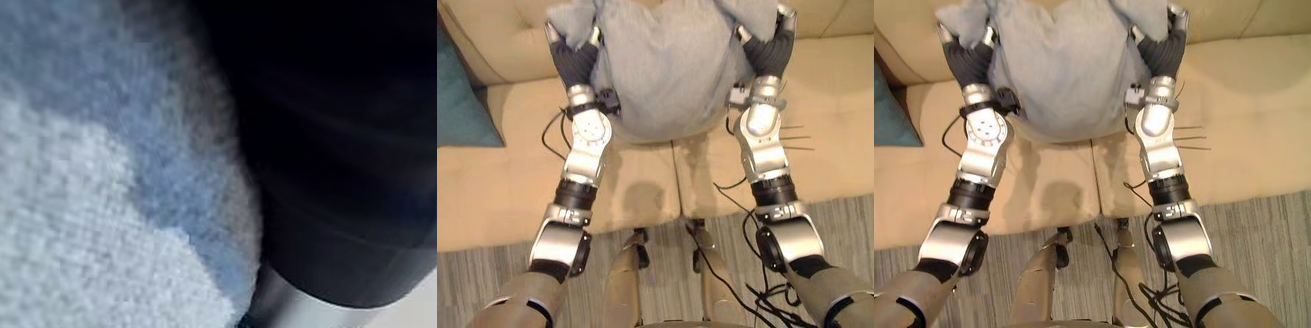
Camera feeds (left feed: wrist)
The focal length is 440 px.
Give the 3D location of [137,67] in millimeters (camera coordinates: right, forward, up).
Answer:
(-11, 63, 13)

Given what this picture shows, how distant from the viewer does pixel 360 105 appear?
0.210ft

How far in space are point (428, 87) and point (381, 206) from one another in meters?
0.019

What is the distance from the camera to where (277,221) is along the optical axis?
2.69 inches

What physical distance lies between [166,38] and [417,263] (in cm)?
5.4

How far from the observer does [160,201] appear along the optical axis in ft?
0.214

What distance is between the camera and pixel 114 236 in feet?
0.205

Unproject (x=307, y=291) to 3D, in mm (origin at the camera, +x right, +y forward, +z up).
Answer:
(15, 71, -21)

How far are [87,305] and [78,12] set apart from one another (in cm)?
3.9

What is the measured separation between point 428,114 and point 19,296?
2.34 inches

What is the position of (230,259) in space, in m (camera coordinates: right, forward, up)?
(0.002, 0.067, -0.015)

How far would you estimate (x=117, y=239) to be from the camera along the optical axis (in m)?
0.063

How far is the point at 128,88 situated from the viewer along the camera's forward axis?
2.44 inches

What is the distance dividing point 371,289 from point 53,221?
5.1cm

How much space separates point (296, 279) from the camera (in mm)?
70

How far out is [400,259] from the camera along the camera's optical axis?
0.238 ft

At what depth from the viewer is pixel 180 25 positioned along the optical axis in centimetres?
6.7
